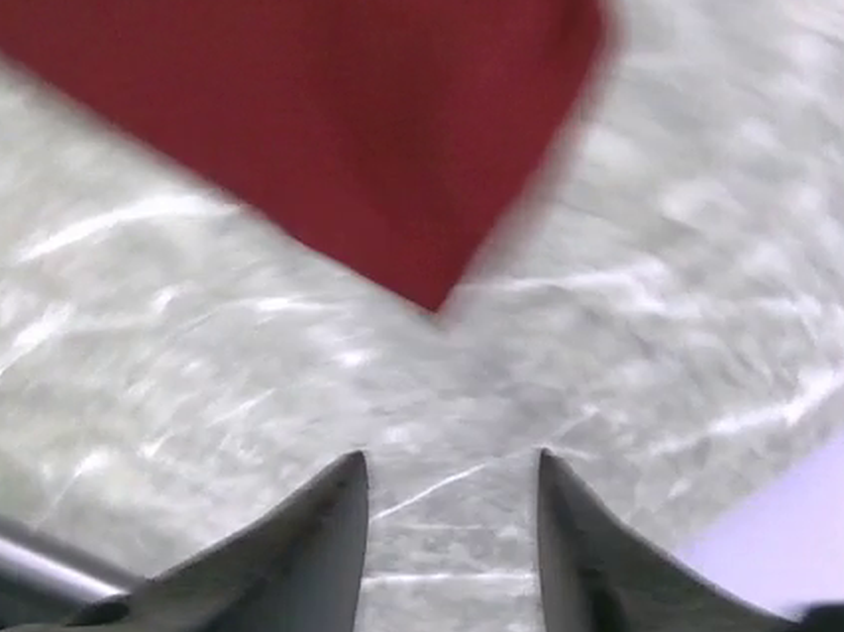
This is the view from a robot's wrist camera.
How far sideways must you move the gripper to be aligned with the red cloth located at (367, 66)? Tell me briefly. 2.2 centimetres left to line up with the red cloth located at (367, 66).
How far to go forward till I'm level with the red cloth located at (367, 66)? Tell me briefly. Looks like 9.5 centimetres.
